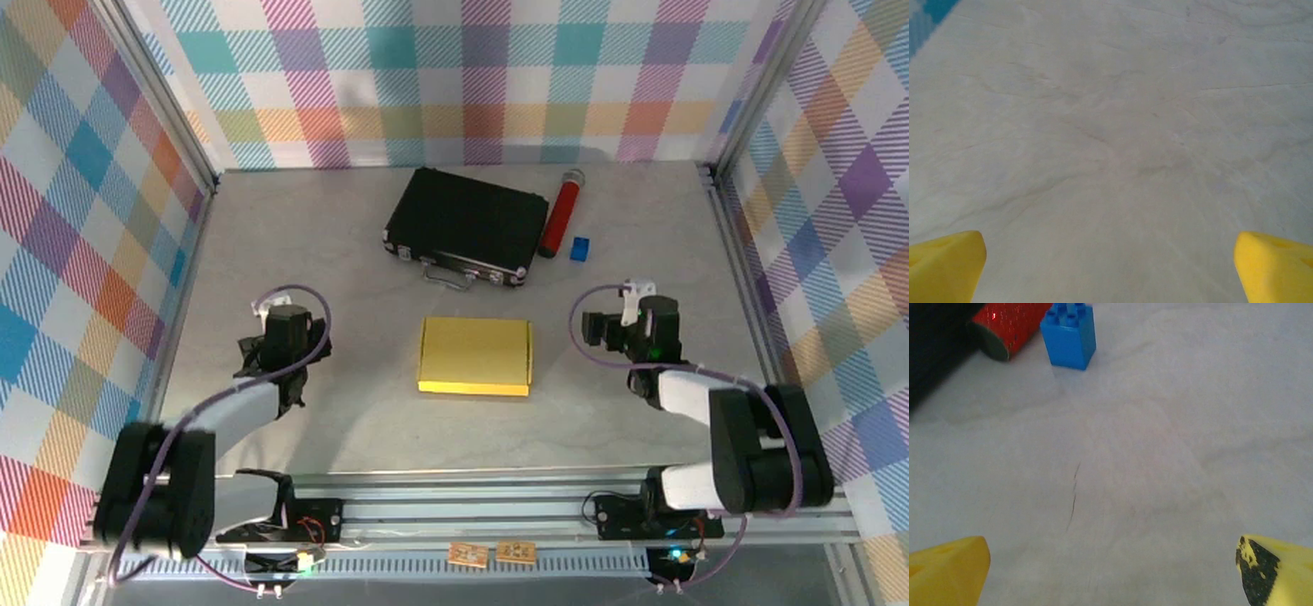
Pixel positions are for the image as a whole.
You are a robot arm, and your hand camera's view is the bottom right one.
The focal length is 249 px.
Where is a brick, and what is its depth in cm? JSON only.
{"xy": [1070, 335], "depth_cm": 18.3}
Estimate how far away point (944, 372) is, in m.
0.217
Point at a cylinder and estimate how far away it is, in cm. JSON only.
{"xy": [1013, 325], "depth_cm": 20.1}
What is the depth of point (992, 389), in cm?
20.5
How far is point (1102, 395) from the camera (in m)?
0.197
